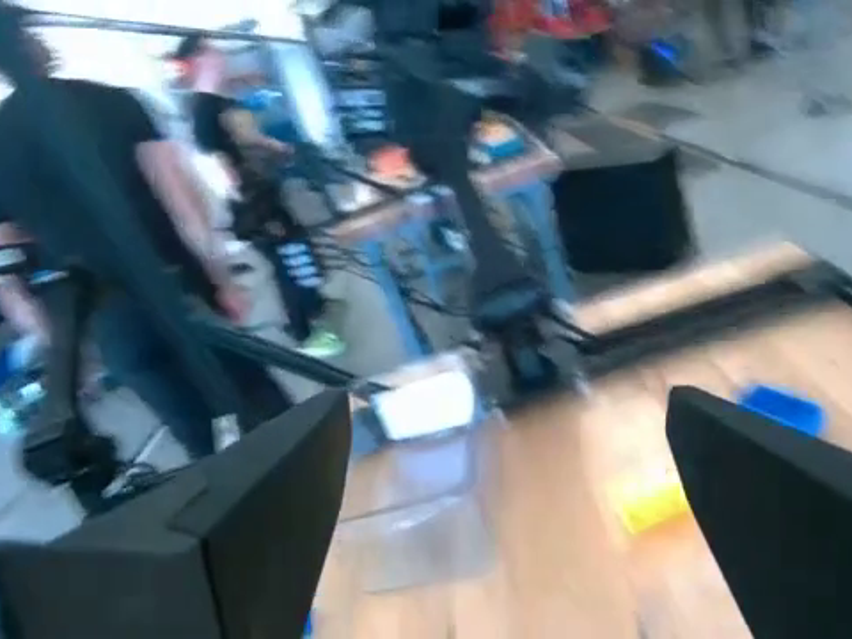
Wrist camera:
I need the approach-axis distance from the fingertips to the yellow block. Reply in plain English. About 12.2 in.
Should the end effector go left or right so it's aligned with the yellow block? Reply in plain English. Hmm, right.
Which way, up or down in the wrist camera picture, should the jaws move so they point straight at the yellow block? Reply in plain English. I'd say down.
